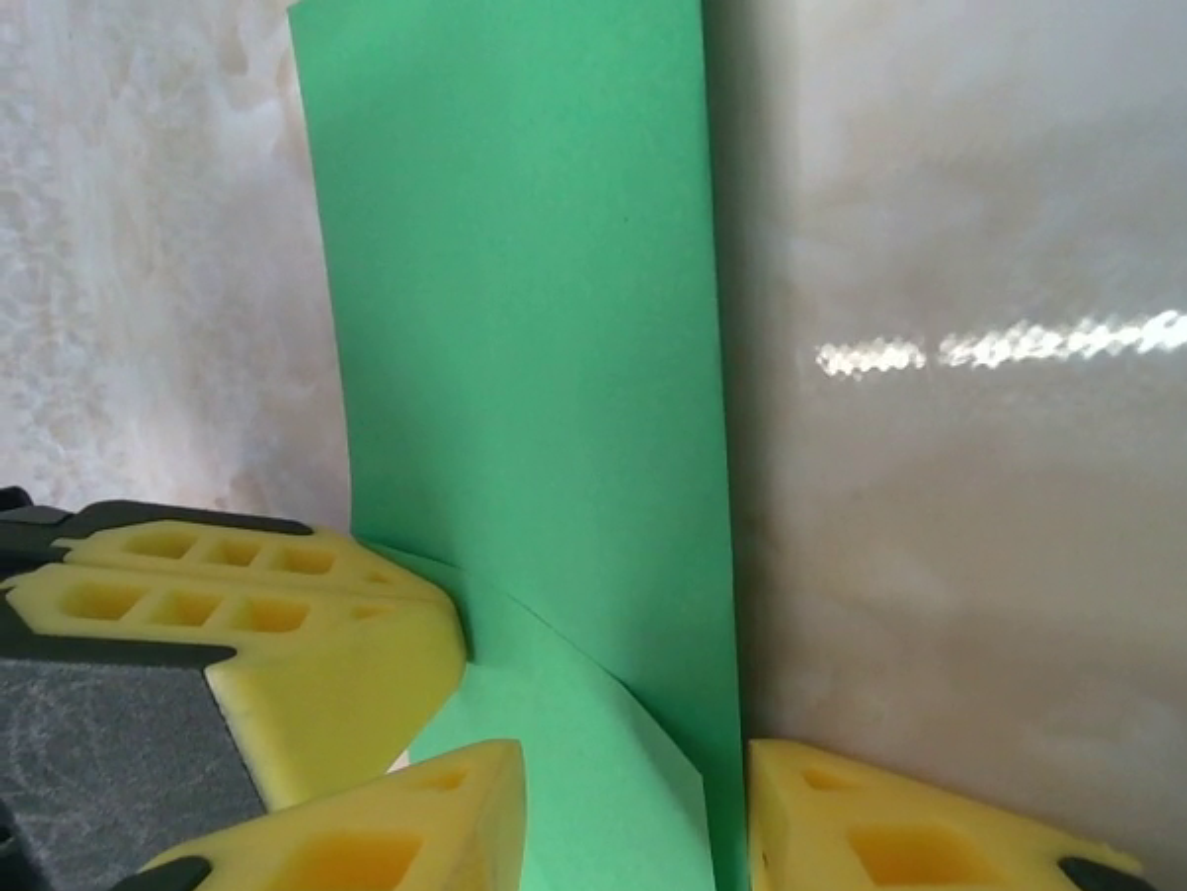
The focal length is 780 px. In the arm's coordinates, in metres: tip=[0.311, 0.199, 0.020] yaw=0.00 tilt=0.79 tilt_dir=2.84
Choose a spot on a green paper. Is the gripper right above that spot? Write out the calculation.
Green paper: at (534, 356)
Going straight down, the gripper lands at: (684, 746)
Offset right in the image ≈ -0.026 m
Offset up in the image ≈ 0.048 m
Image right, in the arm's axes = (cos(yaw), sin(yaw)) = (cos(0.00), sin(0.00)) = (1.000, 0.000)
Image up, in the arm's axes = (-sin(yaw), cos(yaw)) = (0.000, 1.000)
Move = offset right × image right + offset up × image up = -0.026 × (1.000, 0.000) + 0.048 × (0.000, 1.000) = (-0.026, 0.048) m
Goal = tip + move = (0.311, 0.199) + (-0.026, 0.048) = (0.285, 0.247) m
Length of the move = √((-0.026)² + 0.048²) = 0.055 m
Lined up (within 0.02 m)? 0.055 ≥ 0.02, so no
